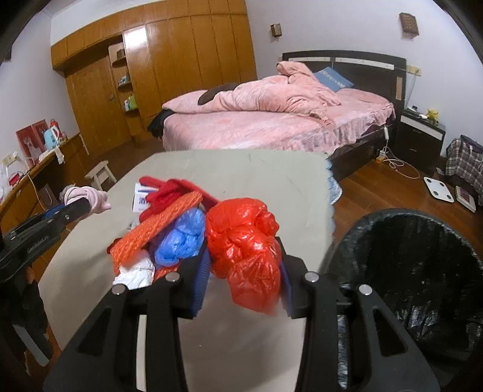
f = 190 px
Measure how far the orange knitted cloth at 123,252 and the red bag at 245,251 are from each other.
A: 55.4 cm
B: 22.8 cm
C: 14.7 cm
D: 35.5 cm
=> C: 14.7 cm
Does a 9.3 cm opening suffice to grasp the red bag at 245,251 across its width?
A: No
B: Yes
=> B: Yes
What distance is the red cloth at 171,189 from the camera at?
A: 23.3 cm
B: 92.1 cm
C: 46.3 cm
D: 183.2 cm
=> A: 23.3 cm
